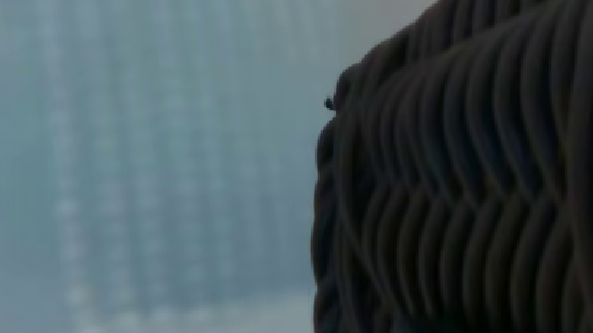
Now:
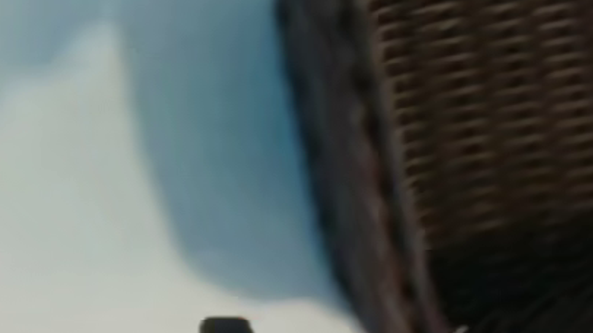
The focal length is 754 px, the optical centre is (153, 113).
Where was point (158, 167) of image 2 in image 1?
[224, 150]
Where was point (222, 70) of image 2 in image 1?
[292, 80]
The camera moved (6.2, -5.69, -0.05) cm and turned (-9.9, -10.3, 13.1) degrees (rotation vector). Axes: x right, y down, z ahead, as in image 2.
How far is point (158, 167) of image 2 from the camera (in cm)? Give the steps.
In image 1: (224, 150)
Lens distortion: small
Without the rotation = (224, 150) rotated by (9.9, 10.3, -13.1) degrees = (357, -15)
Disparity in x = 357 − 158 = 199 px
Pixels from centre = 357 − 153 = 204 px
Depth = (focal length × move right − pixels from centre × move ahead) ÷ disparity = (754 × 6.2 − 204 × (-0.05)) ÷ 199 = (4674.8 − (-10.2)) ÷ 199 = 4685 ÷ 199 = 23.5 cm
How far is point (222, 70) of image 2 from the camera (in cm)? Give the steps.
In image 1: (292, 80)
Lens distortion: small
Without the rotation = (292, 80) rotated by (9.9, 10.3, -13.1) degrees = (416, -107)
Disparity in x = 416 − 222 = 194 px
Pixels from centre = 416 − 153 = 263 px
Depth = (focal length × move right − pixels from centre × move ahead) ÷ disparity = (754 × 6.2 − 263 × (-0.05)) ÷ 194 = (4674.8 − (-13.15)) ÷ 194 = 4687.95 ÷ 194 = 24.2 cm
